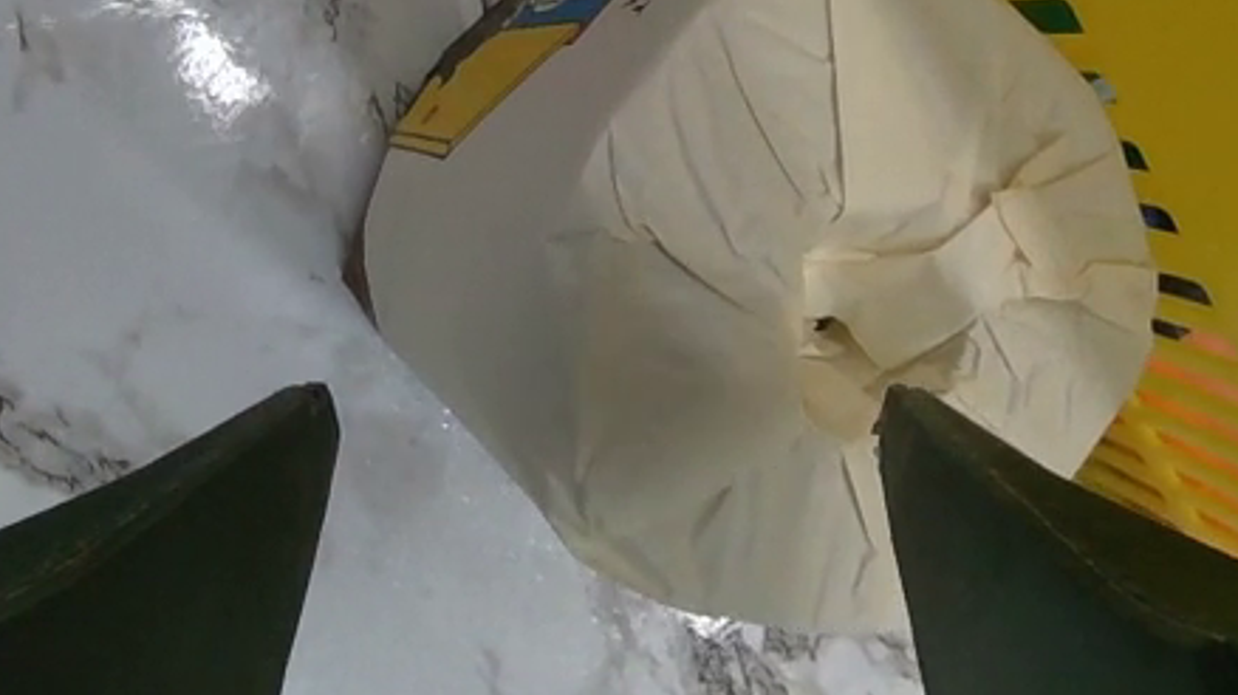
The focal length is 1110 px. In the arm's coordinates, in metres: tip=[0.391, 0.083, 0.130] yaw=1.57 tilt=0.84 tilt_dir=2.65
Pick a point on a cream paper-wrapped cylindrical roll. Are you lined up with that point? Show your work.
Cream paper-wrapped cylindrical roll: at (744, 179)
Spot straight below the gripper: (598, 416)
Gap right in the picture: about 0.022 m
Gap up in the picture: about 0.031 m
Picture right, in the arm's axes = (cos(yaw), sin(yaw)) = (cos(1.57), sin(1.57)) = (0.001, 1.000)
Picture up, in the arm's axes = (-sin(yaw), cos(yaw)) = (-1.000, 0.001)
Move = gap right * picture right + gap up * picture up = 0.022 * (0.001, 1.000) + 0.031 * (-1.000, 0.001) = (-0.031, 0.022) m
New position = tip + move = (0.391, 0.083) + (-0.031, 0.022) = (0.360, 0.105) m
Distance to move = sqrt((-0.031)^2 + 0.022^2) = 0.038 m
Lined up (within 0.02 m)? 0.038 >= 0.02, so no
